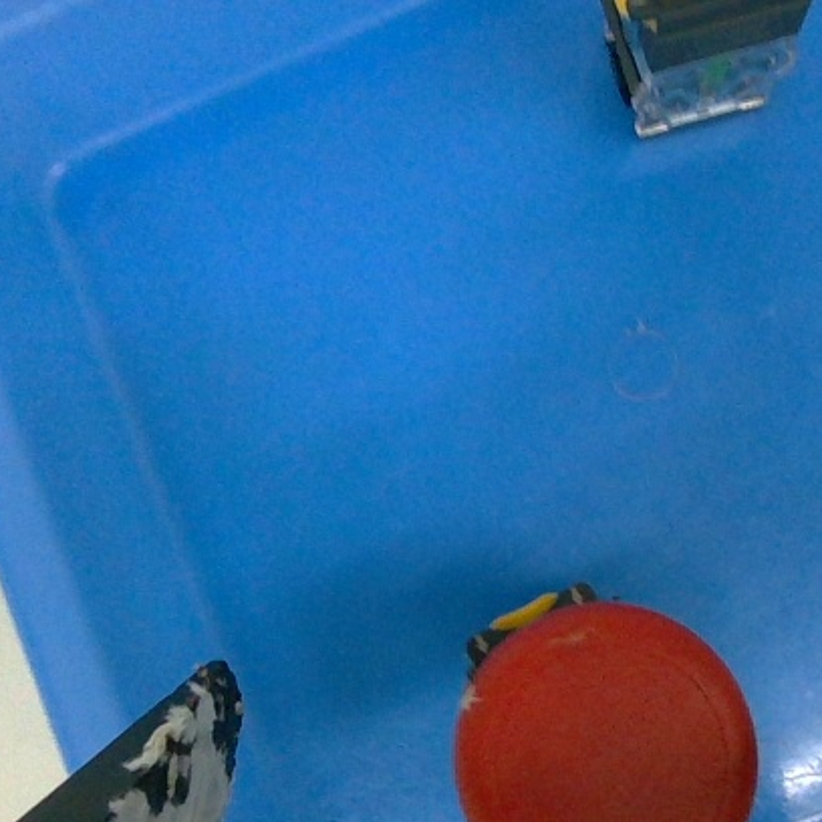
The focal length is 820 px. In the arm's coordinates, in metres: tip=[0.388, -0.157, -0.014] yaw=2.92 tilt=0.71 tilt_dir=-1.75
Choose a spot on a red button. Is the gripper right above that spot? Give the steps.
Red button: at (607, 760)
Spot straight below the gripper: (578, 682)
Gap right in the image ≈ 0.003 m
Gap up in the image ≈ -0.010 m
Image right, in the arm's axes = (cos(yaw), sin(yaw)) = (cos(2.92), sin(2.92)) = (-0.976, 0.220)
Image up, in the arm's axes = (-sin(yaw), cos(yaw)) = (-0.220, -0.976)
Move = gap right · image right + gap up · image up = 0.003 · (-0.976, 0.220) + (-0.010) · (-0.220, -0.976) = (-0.001, 0.010) m
Goal = tip + move = (0.388, -0.157) + (-0.001, 0.010) = (0.387, -0.147) m
Distance to move = √((-0.001)² + 0.010²) = 0.010 m
Lined up (within 0.02 m)? 0.010 < 0.02, so yes
